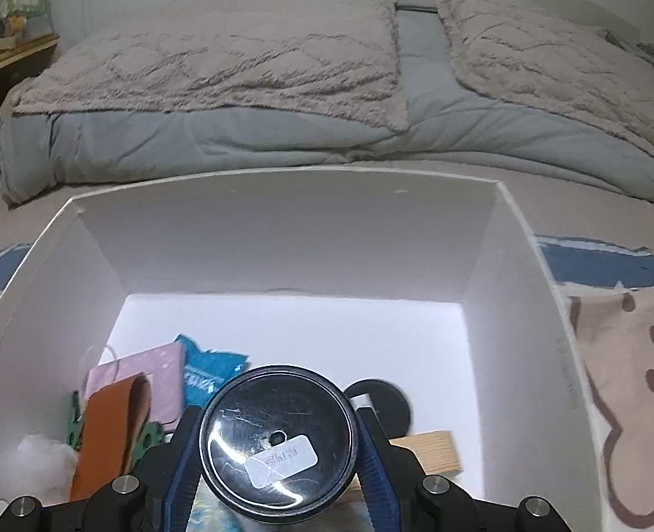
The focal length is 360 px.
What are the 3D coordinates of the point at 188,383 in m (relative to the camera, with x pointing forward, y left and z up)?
(0.219, 0.092, -0.077)

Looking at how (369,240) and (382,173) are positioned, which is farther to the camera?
(369,240)

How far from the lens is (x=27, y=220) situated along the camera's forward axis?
45.2 cm

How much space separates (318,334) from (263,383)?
163 mm

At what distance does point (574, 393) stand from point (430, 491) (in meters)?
0.09

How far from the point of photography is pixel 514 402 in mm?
168

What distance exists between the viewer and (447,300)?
283 millimetres

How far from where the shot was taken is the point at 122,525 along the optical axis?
48 millimetres

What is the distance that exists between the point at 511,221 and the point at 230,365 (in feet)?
0.67

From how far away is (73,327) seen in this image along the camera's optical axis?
221mm

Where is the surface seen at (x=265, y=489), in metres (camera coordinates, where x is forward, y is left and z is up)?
(0.082, 0.015, -0.059)

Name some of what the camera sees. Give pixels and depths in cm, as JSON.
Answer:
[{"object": "round tin", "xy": [278, 445], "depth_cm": 9.1}]

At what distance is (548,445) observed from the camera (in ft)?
0.41

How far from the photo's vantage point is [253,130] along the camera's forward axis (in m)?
0.50

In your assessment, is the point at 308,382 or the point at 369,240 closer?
the point at 308,382

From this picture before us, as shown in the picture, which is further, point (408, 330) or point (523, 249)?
point (408, 330)

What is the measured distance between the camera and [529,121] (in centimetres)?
49.6

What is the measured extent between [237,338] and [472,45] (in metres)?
0.63
